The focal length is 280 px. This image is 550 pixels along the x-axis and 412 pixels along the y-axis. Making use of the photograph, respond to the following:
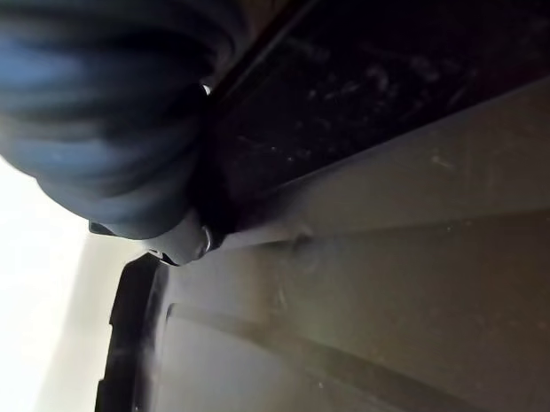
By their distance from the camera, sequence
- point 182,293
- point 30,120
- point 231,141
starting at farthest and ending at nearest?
point 182,293, point 231,141, point 30,120

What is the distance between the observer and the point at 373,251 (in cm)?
6.8

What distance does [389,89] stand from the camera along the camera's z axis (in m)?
0.064

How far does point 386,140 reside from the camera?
73 mm

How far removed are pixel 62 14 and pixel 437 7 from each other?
6.2cm

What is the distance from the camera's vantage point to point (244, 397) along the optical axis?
9.7 cm

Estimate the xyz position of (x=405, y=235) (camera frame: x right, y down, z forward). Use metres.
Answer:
(0.029, 0.007, 0.063)

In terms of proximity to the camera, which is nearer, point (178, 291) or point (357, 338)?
point (357, 338)

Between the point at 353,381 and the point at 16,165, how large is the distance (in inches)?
3.64

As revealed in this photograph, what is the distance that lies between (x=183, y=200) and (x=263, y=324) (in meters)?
0.050

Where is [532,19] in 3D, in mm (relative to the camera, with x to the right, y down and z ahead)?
(43, -31, 49)

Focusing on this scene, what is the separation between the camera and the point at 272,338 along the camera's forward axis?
0.091 m

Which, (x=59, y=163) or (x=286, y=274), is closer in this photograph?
(x=59, y=163)

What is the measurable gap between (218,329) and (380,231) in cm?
8.6

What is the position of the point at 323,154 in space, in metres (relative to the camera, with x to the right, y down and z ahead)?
(0.014, -0.015, 0.081)

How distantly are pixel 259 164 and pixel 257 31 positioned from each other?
0.037m

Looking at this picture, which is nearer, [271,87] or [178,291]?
[271,87]

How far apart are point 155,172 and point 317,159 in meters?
0.045

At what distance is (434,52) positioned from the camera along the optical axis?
5.7 cm

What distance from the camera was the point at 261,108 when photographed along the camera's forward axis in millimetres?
75

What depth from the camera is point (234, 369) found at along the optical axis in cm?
10.4

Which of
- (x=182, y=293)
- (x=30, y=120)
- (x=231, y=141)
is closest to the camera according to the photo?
(x=30, y=120)

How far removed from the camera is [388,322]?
6.3 cm
